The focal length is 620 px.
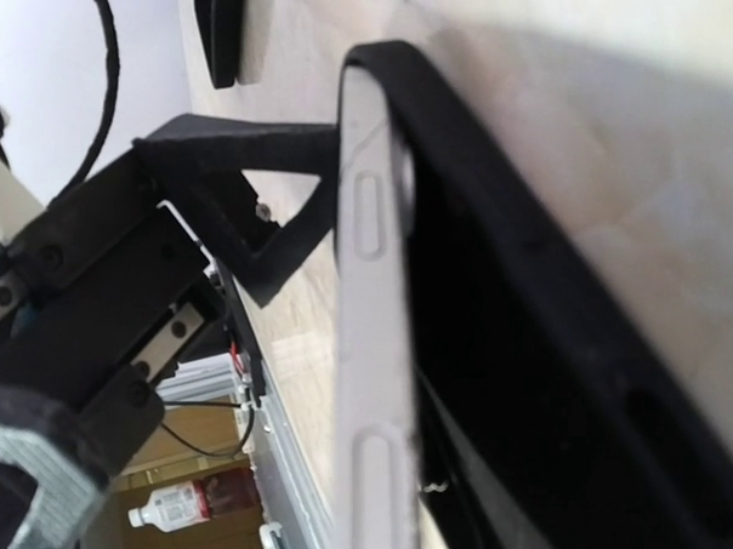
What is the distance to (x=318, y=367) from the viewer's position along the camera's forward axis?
28.3 centimetres

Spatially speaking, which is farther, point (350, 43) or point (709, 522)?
point (350, 43)

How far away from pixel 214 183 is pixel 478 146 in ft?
0.39

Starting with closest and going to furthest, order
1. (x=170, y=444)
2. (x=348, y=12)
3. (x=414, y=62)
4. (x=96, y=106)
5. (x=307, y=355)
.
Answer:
(x=414, y=62), (x=348, y=12), (x=307, y=355), (x=96, y=106), (x=170, y=444)

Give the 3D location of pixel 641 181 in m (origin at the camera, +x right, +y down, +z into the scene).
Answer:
(0.032, -0.011, 0.069)

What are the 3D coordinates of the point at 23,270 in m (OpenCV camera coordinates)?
(-0.097, -0.001, 0.162)

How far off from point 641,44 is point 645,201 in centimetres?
1.8

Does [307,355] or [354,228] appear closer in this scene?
[354,228]

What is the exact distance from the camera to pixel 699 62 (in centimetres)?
5.7

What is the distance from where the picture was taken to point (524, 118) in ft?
0.29

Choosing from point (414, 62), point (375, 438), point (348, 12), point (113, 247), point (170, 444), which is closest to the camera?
point (375, 438)

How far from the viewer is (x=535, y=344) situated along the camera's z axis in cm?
8.4

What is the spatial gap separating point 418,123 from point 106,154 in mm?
685

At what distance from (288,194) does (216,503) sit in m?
0.88

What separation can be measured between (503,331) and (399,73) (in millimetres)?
47

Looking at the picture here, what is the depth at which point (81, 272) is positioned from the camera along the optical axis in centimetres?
16.8

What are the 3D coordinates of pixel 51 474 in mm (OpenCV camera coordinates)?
(-49, 31, 87)

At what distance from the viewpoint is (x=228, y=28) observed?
0.28m

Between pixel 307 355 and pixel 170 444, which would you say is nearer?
pixel 307 355

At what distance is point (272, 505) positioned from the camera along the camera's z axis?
0.76 meters

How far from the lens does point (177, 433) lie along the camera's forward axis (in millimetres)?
1717

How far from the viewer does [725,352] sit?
0.06 meters
